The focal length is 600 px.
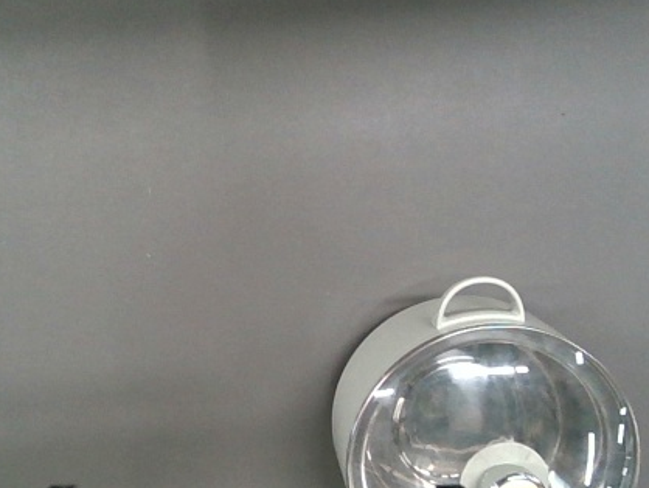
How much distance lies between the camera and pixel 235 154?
1.911ft

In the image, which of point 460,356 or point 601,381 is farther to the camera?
point 460,356

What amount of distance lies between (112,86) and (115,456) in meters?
0.37

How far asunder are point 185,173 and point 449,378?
0.32 metres

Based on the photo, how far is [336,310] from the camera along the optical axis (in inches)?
23.72

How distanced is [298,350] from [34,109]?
345 mm

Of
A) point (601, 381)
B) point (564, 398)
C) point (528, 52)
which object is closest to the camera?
point (601, 381)

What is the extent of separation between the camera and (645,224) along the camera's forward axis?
61.8 centimetres

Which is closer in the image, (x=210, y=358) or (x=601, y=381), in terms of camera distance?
(x=601, y=381)

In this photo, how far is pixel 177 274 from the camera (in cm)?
58.7

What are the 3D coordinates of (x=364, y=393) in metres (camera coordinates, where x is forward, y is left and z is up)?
(0.496, -0.033, -0.125)

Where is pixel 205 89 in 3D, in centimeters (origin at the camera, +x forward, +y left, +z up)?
(57.6, 11.3, 14.5)

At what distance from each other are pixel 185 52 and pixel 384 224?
0.820ft

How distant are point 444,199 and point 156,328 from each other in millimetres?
313

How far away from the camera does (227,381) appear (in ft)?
1.97

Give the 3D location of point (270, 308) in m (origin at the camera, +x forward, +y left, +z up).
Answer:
(0.597, 0.054, -0.065)

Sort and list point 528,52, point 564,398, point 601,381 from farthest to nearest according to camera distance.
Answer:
point 528,52
point 564,398
point 601,381

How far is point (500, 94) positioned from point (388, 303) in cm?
22.7

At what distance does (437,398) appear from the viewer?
587mm

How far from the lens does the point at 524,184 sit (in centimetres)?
60.6

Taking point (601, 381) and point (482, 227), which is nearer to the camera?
point (601, 381)

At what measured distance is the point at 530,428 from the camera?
0.59 metres

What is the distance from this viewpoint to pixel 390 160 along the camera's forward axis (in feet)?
1.95
